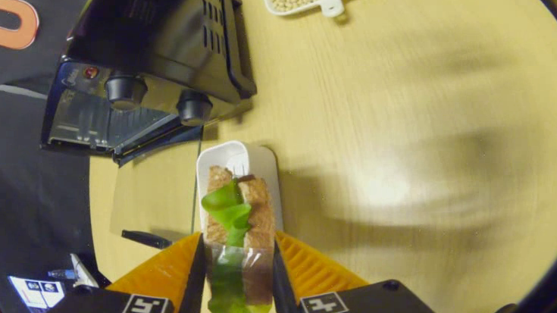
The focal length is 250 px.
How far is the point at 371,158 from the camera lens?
20.9 cm

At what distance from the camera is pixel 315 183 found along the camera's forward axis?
9.29 inches

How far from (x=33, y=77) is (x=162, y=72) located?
88.4 cm

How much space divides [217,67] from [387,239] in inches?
9.84

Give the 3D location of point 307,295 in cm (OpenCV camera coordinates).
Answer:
(1.5, 6.3, 8.4)

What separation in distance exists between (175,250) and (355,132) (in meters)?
0.183

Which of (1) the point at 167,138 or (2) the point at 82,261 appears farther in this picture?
(2) the point at 82,261

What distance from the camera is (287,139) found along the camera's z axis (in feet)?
0.849

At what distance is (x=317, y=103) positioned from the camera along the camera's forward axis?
245mm

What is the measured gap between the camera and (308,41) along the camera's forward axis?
25.9 centimetres

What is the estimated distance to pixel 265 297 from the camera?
0.116m

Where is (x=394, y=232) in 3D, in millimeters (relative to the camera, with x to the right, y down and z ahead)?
(104, 75, 188)

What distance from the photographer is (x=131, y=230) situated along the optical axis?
0.465 m

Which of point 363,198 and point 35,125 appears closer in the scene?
point 363,198

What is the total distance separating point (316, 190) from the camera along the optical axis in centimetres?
23.5

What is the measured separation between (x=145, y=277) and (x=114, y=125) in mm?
424

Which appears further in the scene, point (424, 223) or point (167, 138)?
point (167, 138)

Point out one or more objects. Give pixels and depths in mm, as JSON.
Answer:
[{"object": "sandwich", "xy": [236, 223], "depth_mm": 124}]
